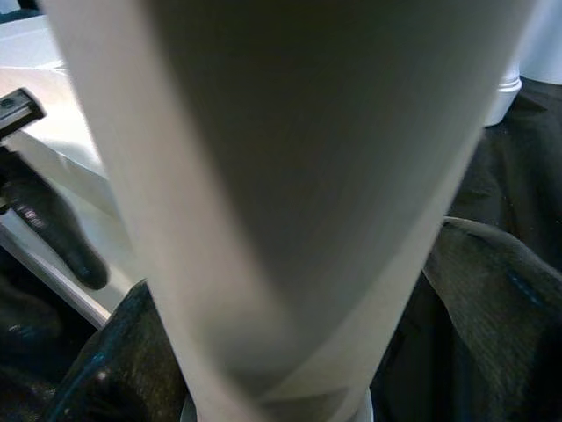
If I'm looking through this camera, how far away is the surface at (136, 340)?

6.1 centimetres or so.

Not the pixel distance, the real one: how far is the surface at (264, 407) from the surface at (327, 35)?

About 5.9 centimetres apart.

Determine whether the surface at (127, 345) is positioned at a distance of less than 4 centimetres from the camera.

No.

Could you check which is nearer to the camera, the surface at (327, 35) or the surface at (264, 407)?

The surface at (327, 35) is closer.

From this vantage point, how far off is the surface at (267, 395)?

Estimated at 6.1 centimetres.

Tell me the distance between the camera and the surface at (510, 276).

The surface at (510, 276) sits about 6.4 centimetres away.

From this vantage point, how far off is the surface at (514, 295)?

6.3 centimetres.

